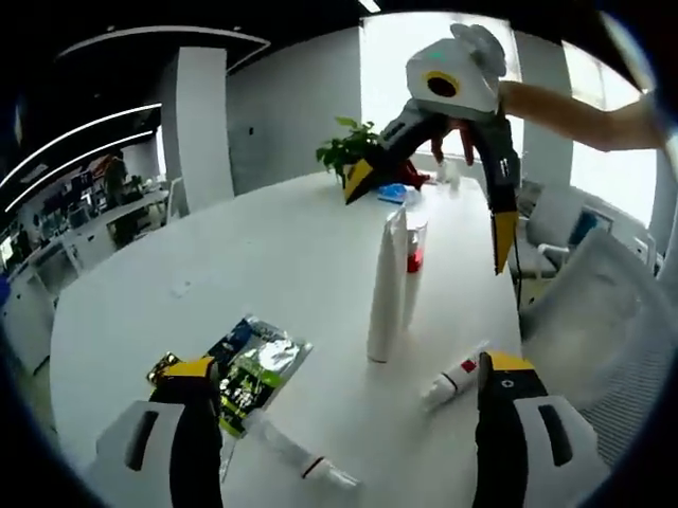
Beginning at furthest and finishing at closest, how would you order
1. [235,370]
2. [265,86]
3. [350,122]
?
1. [265,86]
2. [350,122]
3. [235,370]

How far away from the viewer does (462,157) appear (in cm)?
188.7

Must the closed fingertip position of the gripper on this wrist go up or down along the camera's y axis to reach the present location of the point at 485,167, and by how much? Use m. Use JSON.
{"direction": "up", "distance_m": 0.121}

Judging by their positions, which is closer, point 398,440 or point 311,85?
point 398,440

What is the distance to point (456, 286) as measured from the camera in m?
0.373

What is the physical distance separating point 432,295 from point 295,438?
299mm

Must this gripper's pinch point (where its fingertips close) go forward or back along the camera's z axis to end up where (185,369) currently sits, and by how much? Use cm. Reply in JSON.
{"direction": "back", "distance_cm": 5.2}

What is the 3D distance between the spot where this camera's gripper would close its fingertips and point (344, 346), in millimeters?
164

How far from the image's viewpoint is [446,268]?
42.6 centimetres

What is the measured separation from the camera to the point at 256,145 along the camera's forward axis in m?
2.827

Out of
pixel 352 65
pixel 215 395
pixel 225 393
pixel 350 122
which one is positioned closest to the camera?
pixel 215 395

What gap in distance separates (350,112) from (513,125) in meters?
1.813

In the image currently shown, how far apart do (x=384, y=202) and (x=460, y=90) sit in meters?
0.732

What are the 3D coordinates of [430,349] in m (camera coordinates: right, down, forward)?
(0.114, 0.125, 0.259)

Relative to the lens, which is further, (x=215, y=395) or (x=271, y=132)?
(x=271, y=132)

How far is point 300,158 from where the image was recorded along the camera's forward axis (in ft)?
8.886

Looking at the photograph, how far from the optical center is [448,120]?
167 mm

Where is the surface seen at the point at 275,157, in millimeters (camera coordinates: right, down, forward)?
(-940, -1343, 2815)

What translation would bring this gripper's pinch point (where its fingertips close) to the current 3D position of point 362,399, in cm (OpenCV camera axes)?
(2.3, 10.7, 8.1)

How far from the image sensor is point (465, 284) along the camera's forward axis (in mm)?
377

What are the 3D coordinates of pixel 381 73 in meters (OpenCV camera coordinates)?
(0.419, -1.981, 1.851)

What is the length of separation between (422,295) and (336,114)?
2579mm

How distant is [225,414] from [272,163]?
3189 mm

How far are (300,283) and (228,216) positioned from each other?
0.544 meters

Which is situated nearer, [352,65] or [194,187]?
[352,65]

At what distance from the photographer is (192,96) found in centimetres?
168.9

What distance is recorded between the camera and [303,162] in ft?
8.934
